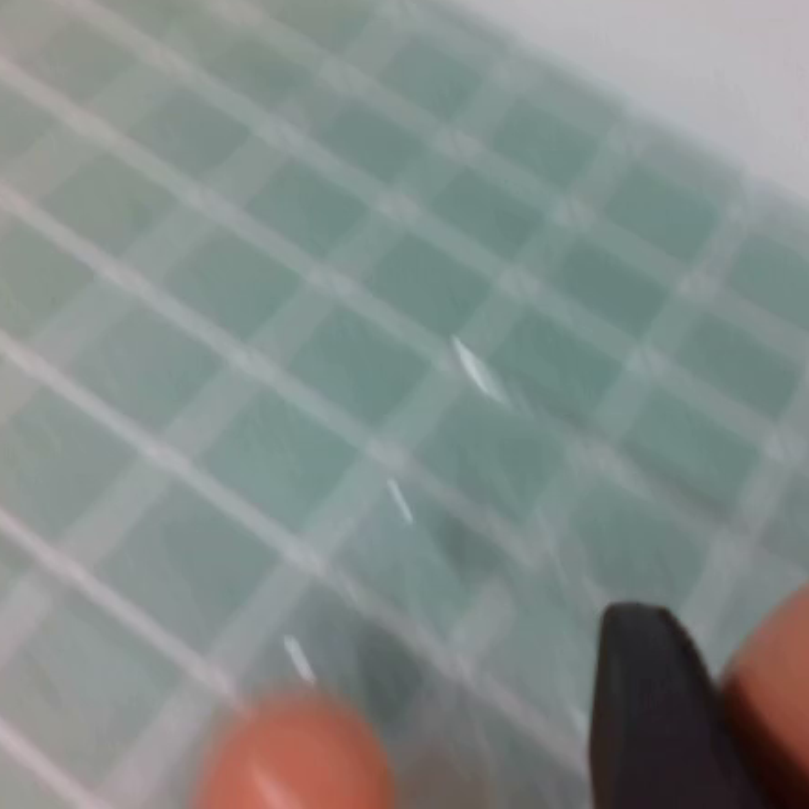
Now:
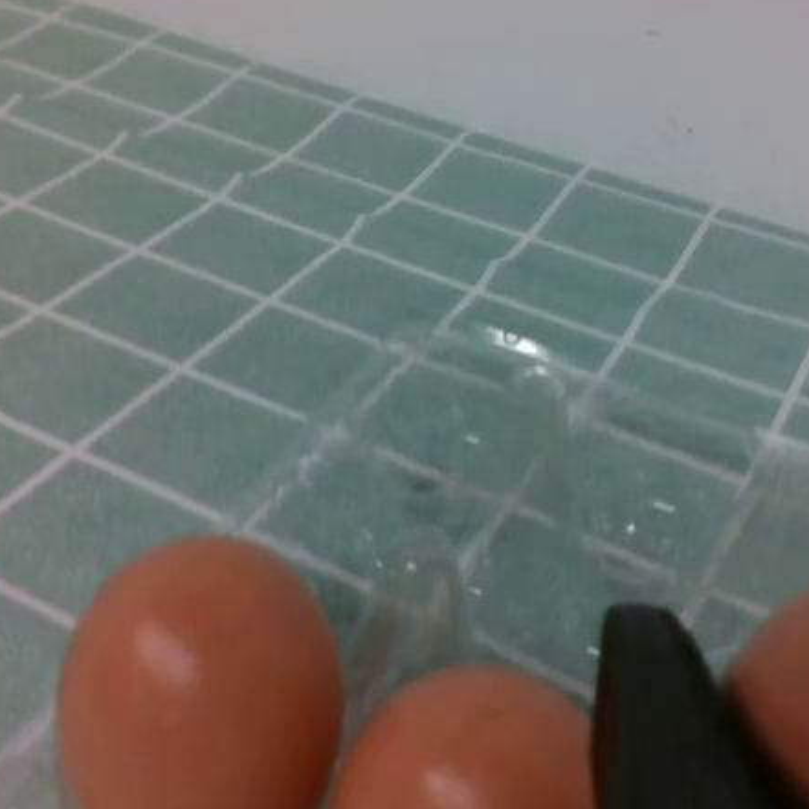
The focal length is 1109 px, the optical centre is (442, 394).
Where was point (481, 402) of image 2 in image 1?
[502, 413]
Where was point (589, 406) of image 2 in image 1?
[597, 424]
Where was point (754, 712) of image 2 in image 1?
on the gripper
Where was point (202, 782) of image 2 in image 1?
out of view
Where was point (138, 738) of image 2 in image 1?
out of view
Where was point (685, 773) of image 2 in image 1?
on the gripper
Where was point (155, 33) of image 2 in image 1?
out of view
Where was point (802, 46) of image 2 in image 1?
out of view
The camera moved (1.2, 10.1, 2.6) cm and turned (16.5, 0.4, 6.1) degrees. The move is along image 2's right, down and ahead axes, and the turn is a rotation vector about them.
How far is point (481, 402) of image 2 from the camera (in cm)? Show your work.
In image 1: (502, 413)
Lens distortion: small
With the camera's turn undone = (502, 413) rotated by (-16.5, -0.4, -6.1) degrees = (516, 736)
Shift in y = 736 - 402 = 334 px
Pixels from centre = 736 - 394 = 342 px
Depth = (focal length * move down - pixels from centre * move ahead) / shift = (1109 * 10.1 - 342 * 2.6) / 334 = (11200.9 - 889.2) / 334 = 10311.7 / 334 = 30.9 cm
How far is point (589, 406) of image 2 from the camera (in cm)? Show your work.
In image 1: (597, 424)
Lens distortion: small
With the camera's turn undone = (597, 424) rotated by (-16.5, -0.4, -6.1) degrees = (617, 737)
Shift in y = 737 - 406 = 331 px
Pixels from centre = 737 - 394 = 343 px
Depth = (focal length * move down - pixels from centre * move ahead) / shift = (1109 * 10.1 - 343 * 2.6) / 331 = (11200.9 - 891.8) / 331 = 10309.1 / 331 = 31.1 cm
